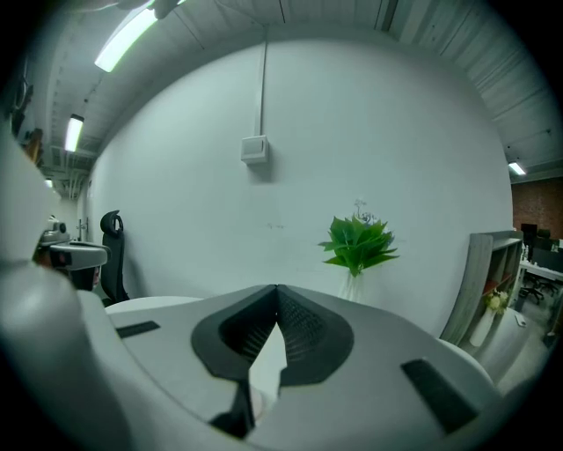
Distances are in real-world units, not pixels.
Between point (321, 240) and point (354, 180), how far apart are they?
228mm

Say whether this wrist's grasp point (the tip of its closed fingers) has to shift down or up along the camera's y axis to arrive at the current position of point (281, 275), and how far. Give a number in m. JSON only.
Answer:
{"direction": "down", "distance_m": 0.132}

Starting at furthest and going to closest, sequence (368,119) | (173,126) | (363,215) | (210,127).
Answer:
(173,126)
(210,127)
(368,119)
(363,215)

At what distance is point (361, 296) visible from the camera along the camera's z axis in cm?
27.1

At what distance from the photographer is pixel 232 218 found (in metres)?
0.475

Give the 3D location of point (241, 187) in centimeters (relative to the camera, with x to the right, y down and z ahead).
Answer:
(-14.7, -13.1, 46.5)

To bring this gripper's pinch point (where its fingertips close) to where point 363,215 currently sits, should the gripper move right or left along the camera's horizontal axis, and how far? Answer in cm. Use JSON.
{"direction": "right", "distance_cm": 23.9}

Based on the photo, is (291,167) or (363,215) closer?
(363,215)

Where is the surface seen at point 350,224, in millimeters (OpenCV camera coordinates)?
(169, 3, 304)

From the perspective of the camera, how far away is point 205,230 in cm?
50.0

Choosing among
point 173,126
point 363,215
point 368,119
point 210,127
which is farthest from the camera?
point 173,126

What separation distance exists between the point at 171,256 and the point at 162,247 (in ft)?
0.303

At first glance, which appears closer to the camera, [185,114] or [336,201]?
[336,201]

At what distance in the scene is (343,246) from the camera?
0.250m

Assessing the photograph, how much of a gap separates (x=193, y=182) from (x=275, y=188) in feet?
1.233

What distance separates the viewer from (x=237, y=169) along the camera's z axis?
18.30 inches

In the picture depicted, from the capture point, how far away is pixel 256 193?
456 mm

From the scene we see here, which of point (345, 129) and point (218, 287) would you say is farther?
point (218, 287)

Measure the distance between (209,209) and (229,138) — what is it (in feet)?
0.978

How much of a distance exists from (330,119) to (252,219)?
1.526 feet

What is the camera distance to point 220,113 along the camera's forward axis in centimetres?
47.1

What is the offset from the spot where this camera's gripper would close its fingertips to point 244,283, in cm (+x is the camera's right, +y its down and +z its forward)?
(-13.4, 17.9, 37.0)

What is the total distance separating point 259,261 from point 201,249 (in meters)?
0.261

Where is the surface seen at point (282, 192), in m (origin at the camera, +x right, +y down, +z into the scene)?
(0.004, -0.103, 0.439)

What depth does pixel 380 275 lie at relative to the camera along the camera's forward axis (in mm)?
388

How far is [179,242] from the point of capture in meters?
0.532

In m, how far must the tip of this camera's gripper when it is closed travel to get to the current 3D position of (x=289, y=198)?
0.357
